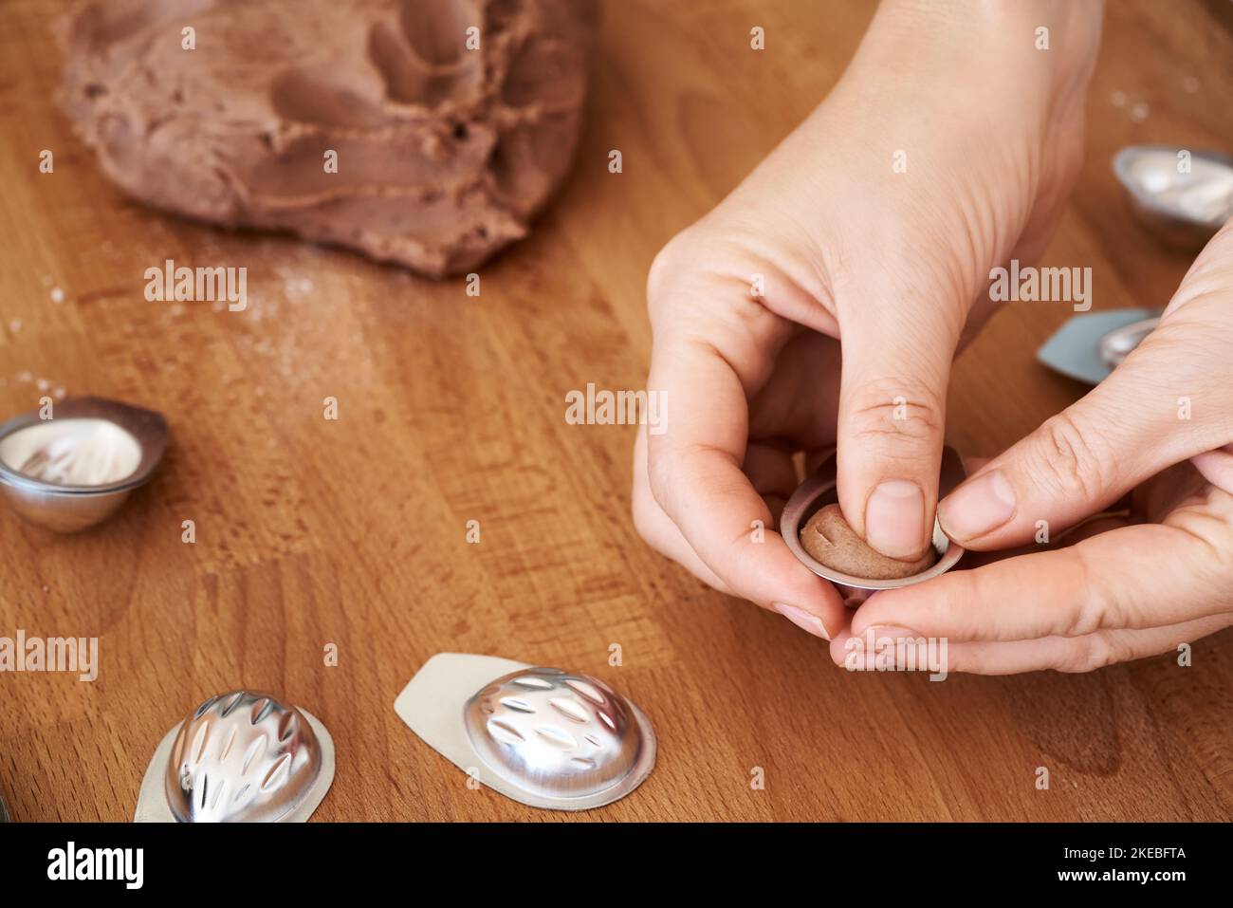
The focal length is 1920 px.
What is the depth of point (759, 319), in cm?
41.2
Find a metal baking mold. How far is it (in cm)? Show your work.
Pixel: (529, 730)
Edge pixels: (403, 690), (653, 767)
Size in pixels = √((653 - 403)² + (767 - 690)²) = 262 px
Real size ≈ 5.3 cm
Depth = focal length × real size / size in pixels = 1920 × 5.3 / 262 = 38.8 cm
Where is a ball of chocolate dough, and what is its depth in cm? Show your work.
Pixel: (854, 549)
Edge pixels: (802, 528), (919, 572)
Size in pixels = √((919 - 802)² + (572 - 528)²) = 125 px
Real size ≈ 2.5 cm
Depth = focal length × real size / size in pixels = 1920 × 2.5 / 125 = 38.4 cm
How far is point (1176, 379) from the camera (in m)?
0.374
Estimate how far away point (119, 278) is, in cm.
50.3
